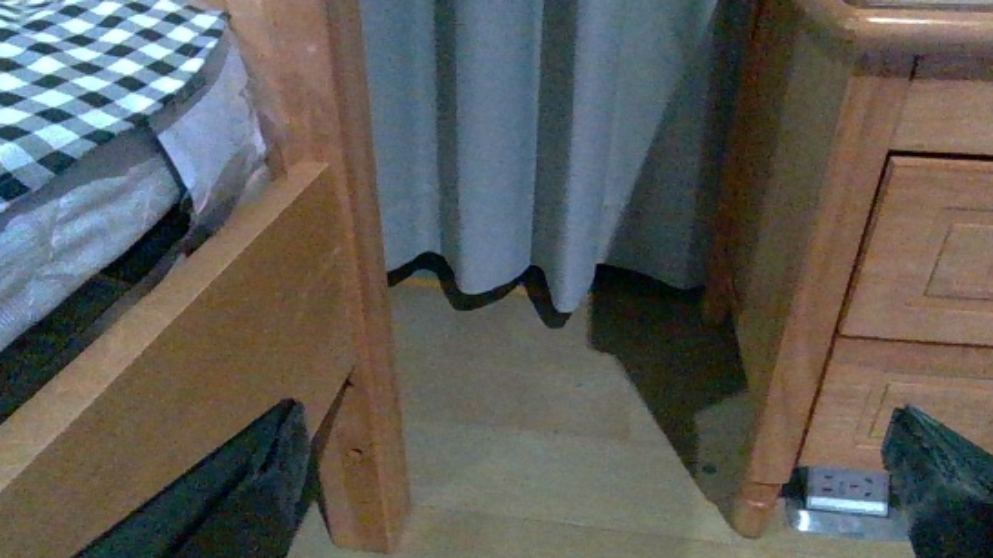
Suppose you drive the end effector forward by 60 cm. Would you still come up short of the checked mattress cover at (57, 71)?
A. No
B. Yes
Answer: A
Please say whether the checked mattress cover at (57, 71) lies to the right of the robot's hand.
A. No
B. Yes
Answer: A
